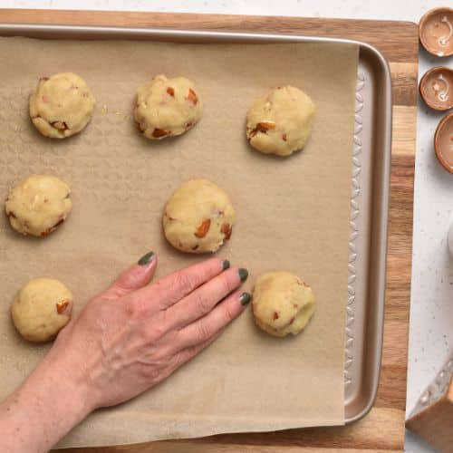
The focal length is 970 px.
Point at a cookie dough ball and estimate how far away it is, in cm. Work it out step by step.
Pixel: (198, 217)
Edge pixels: (182, 251), (213, 183)
Size in pixels = √((213 − 182)² + (251 − 183)²) = 75 px
Physical size ≈ 6.1 cm
Distance from the camera = focal length × physical size / size in pixels = 970 × 6.1 / 75 = 78.9 cm
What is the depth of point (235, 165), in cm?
81.3
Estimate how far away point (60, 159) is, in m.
0.810
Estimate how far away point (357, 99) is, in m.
0.819
